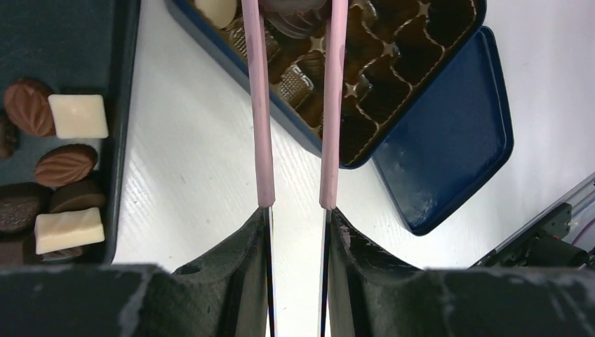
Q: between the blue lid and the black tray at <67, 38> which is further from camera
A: The blue lid
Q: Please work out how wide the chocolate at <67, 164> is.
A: 1 in
